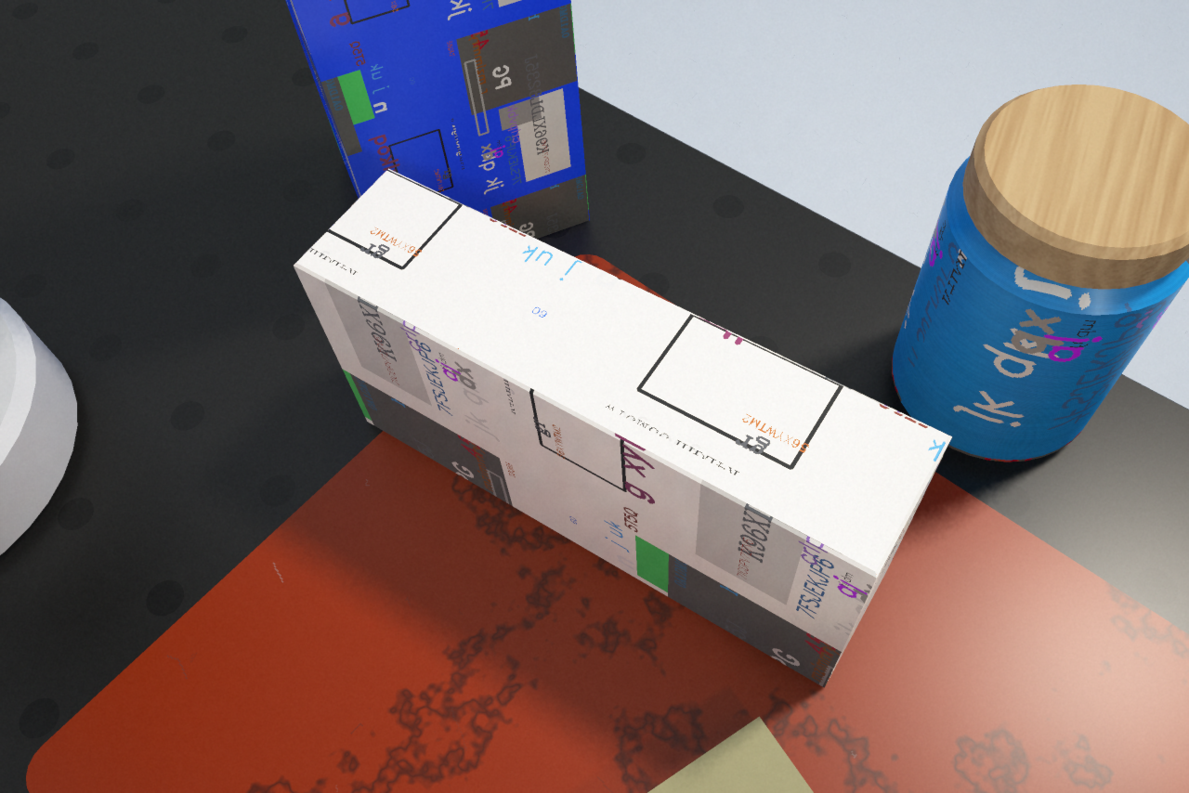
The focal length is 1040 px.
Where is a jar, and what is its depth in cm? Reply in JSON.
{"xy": [1046, 269], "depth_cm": 24.8}
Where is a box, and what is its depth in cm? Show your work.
Location: (622, 419)
Edge pixels: (293, 265), (890, 563)
Apparent span = sqrt((890 - 293)**2 + (563 - 265)**2) = 667 px
True span ~ 16.6 cm
Distance = focal length * true span / apparent span = 1040 * 16.6 / 667 = 25.9 cm
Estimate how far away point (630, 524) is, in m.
0.278
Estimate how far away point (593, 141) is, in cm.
40.6
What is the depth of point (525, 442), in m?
0.276
